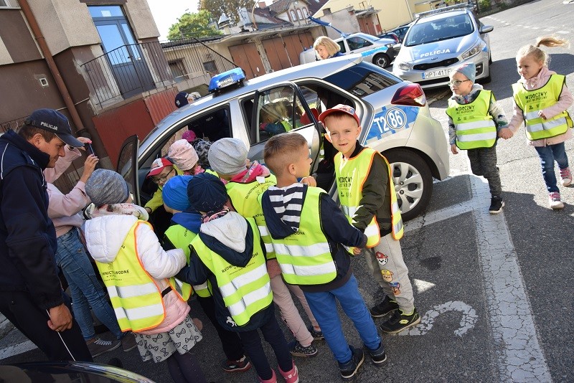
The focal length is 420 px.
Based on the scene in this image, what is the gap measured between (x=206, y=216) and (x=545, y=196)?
3.15 meters

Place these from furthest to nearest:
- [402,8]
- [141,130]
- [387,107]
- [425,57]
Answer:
[402,8]
[141,130]
[425,57]
[387,107]

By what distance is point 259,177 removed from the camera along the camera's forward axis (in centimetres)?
277

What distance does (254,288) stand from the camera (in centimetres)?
246

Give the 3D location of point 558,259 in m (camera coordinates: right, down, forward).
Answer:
(1.90, 0.47, 2.95)

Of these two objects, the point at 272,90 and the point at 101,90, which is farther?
the point at 101,90

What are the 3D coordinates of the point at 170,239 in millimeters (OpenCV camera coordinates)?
(-747, 310, 2707)

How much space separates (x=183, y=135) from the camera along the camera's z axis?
4.29m

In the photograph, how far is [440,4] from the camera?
55594 millimetres

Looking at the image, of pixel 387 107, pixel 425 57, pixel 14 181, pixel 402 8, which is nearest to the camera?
pixel 14 181

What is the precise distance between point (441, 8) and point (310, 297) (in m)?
11.8

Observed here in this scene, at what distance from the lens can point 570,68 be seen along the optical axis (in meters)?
7.96

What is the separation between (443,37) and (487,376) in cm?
905

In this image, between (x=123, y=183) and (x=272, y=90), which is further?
(x=272, y=90)

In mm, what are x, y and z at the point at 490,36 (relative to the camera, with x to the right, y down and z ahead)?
(9915, -7572, 20594)

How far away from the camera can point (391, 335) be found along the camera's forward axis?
9.30ft

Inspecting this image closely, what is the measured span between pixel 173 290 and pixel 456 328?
1.78 metres

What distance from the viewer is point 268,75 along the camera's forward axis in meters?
4.20

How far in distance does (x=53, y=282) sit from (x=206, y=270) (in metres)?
0.92

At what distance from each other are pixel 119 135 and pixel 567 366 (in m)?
11.8

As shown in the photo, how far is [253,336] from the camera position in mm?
2543

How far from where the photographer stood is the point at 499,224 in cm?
367

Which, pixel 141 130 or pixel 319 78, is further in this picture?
pixel 141 130
